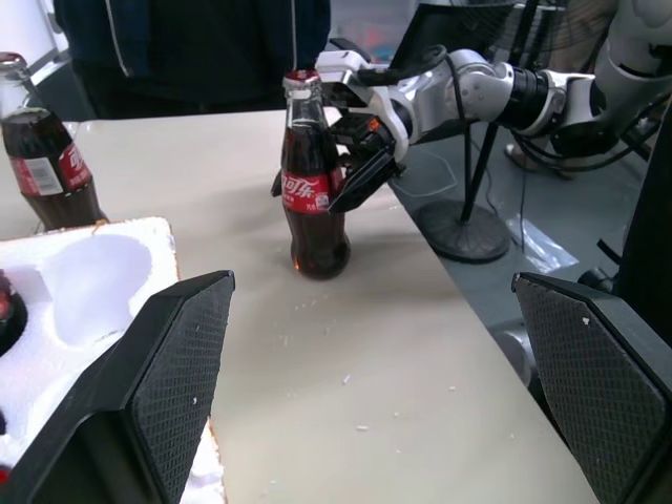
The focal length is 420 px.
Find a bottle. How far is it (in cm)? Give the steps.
Pixel: (311, 170)
Edges: (299, 71), (322, 279)
Apparent size = √((322 - 299)² + (279 - 71)²) = 209 px
Actual size ≈ 17.7 cm
Distance from the camera = focal length × actual size / apparent size = 420 × 17.7 / 209 = 35.6 cm
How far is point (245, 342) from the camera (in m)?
0.332
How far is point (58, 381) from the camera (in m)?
0.216
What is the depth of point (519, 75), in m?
0.403
